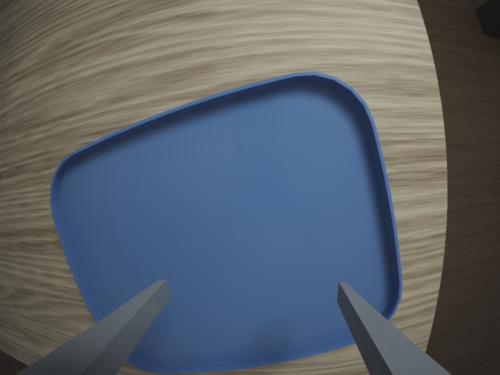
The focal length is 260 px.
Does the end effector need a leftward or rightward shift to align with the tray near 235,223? It's left for the tray near 235,223.
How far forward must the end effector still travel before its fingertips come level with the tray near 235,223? The tray near 235,223: 47 millimetres.
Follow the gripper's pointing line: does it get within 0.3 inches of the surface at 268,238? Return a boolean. False
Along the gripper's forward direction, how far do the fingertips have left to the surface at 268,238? Close to 47 millimetres.
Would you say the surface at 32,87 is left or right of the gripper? The surface at 32,87? left.
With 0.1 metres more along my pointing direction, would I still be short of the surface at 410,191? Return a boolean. False
